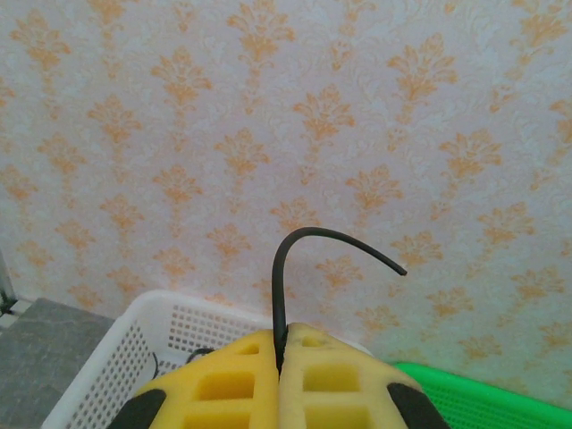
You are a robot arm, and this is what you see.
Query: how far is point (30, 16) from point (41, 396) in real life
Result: 45 centimetres.
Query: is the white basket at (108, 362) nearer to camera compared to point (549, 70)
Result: No.
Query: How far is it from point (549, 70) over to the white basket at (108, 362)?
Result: 53 centimetres.
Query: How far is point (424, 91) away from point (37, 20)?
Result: 37 centimetres.
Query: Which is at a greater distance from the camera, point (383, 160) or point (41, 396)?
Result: Point (41, 396).
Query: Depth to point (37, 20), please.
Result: 33 centimetres.
